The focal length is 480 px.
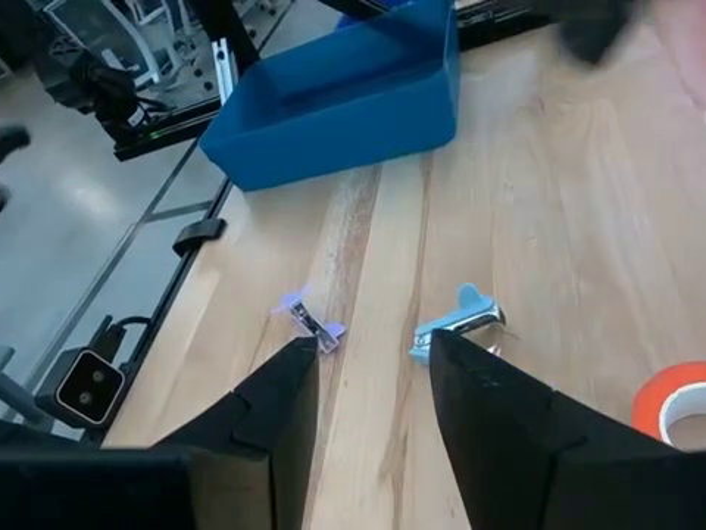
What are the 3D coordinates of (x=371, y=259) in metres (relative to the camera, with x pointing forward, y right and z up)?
(0.362, 0.013, 0.004)

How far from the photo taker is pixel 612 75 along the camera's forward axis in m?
0.402

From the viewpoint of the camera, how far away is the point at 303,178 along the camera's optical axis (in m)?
0.479

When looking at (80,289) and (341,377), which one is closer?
(341,377)

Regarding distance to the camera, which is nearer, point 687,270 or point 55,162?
point 687,270

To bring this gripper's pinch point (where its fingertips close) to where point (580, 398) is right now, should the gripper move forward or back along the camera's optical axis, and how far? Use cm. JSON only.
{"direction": "forward", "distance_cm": 12.7}

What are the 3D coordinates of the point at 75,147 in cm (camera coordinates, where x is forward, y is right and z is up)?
(384.5, -232.8, 98.1)

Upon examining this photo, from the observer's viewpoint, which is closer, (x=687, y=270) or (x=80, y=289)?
(x=687, y=270)

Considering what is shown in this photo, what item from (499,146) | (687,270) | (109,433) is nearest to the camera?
(687,270)

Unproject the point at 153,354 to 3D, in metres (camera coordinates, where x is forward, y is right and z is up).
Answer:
(0.384, -0.165, -0.074)

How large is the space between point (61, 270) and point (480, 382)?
2836 mm

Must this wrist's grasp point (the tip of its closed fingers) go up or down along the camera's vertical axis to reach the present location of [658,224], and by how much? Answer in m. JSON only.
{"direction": "up", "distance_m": 0.043}

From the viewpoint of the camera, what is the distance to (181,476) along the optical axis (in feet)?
0.112

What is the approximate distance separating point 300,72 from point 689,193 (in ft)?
1.419

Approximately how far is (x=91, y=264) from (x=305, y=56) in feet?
7.178

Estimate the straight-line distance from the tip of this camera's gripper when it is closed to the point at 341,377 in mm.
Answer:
196

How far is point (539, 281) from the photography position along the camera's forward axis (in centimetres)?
29.2

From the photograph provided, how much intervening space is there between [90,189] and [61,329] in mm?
1427

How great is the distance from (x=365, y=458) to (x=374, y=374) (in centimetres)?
5.1

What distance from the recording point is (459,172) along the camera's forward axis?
15.40 inches

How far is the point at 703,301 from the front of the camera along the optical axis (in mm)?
247

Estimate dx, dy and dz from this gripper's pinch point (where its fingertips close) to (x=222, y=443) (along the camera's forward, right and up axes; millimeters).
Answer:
(-52, -21, -3)

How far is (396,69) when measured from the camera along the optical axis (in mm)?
553

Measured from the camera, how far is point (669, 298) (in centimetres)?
25.4

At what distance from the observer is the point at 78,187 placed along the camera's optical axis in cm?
320.5

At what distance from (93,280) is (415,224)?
225.6 centimetres

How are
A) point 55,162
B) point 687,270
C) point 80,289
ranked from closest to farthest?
point 687,270 < point 80,289 < point 55,162
